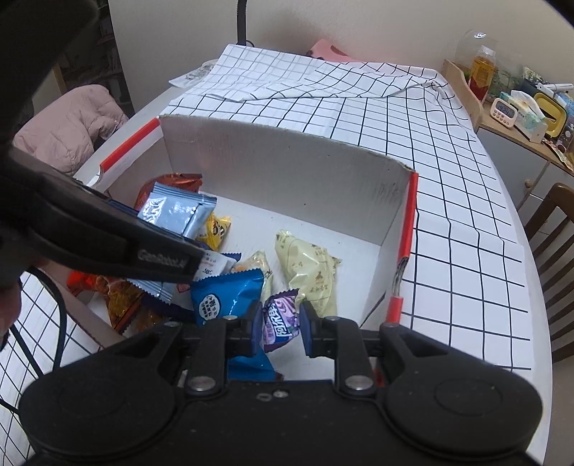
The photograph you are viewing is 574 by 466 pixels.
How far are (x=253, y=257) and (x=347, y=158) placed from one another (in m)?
0.12

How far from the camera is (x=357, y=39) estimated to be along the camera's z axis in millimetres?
641

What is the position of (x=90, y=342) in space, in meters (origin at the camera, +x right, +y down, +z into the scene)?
(-0.198, 0.102, 0.211)

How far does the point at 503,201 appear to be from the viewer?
1.092ft

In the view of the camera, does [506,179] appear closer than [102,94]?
Yes

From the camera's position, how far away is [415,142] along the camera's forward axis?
1.361ft

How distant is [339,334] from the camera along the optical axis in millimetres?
85

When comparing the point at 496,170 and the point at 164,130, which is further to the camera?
the point at 496,170

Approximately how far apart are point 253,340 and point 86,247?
66 millimetres

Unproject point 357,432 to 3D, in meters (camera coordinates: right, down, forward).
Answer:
(0.015, 0.037, 0.041)

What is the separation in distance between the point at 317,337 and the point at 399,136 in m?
0.45

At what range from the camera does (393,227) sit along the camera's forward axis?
0.769 feet

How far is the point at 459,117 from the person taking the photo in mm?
483

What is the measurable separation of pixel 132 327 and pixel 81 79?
11.582 ft

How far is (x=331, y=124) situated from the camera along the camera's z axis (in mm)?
438

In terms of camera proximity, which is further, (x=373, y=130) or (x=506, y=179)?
(x=506, y=179)

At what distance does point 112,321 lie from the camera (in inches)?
7.36

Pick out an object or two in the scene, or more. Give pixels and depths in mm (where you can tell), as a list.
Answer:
- dark blue packet [226, 293]: 185 mm
- small purple snack packet [277, 315]: 144 mm
- cluttered shelf [520, 103]
- pink jacket [72, 125]: 648 mm
